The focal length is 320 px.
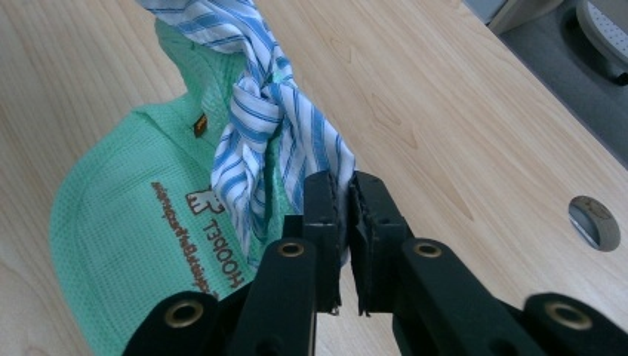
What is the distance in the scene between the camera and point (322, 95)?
0.27m

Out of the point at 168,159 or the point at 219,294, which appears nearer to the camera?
the point at 219,294

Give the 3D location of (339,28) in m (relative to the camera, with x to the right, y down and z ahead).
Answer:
(0.025, -0.143, 0.309)

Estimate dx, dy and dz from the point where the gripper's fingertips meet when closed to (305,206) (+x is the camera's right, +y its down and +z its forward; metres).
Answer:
(-0.011, 0.001, -0.034)

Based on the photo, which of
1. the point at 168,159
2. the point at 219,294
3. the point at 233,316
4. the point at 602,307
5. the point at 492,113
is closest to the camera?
the point at 233,316

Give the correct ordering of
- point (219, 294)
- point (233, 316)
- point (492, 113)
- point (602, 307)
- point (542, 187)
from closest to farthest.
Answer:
point (233, 316) → point (219, 294) → point (602, 307) → point (542, 187) → point (492, 113)

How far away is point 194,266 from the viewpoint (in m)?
0.19

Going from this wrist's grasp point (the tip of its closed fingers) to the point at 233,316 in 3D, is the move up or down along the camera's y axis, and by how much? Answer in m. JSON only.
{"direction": "down", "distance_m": 0.020}

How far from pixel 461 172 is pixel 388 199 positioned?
0.689 ft

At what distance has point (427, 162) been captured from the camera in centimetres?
26.4

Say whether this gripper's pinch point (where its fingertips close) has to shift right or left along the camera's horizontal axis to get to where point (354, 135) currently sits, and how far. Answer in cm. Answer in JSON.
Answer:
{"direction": "right", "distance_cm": 2.4}

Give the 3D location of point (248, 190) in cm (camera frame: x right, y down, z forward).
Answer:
(-2.0, 0.4, 9.8)

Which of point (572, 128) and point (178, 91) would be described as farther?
point (572, 128)

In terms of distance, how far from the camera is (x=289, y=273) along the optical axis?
0.06 metres

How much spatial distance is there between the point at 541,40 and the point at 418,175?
4.804ft

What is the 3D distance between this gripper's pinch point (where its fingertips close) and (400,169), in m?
0.15

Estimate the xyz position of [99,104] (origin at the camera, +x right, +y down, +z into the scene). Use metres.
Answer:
(-0.151, -0.052, 0.226)

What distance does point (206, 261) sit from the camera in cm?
19.4

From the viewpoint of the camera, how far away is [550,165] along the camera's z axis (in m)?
0.29

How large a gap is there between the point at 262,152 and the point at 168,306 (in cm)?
5.5

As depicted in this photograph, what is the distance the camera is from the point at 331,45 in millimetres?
297

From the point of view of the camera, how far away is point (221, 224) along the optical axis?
0.20 metres

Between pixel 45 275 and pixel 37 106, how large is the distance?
11.6 centimetres

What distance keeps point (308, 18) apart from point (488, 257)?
259 millimetres

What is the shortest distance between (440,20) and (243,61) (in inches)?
12.58

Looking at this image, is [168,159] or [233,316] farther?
[168,159]

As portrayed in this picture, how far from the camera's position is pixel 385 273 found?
0.244ft
